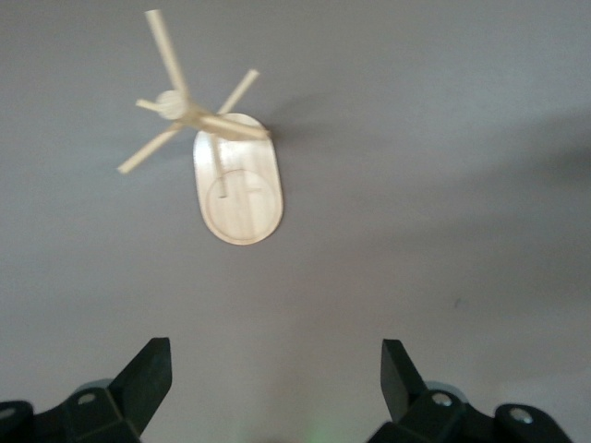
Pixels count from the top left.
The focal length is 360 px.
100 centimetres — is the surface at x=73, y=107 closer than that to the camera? Yes
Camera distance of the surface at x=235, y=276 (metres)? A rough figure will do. 0.64 metres
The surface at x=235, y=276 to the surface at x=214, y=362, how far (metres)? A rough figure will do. 0.17 metres
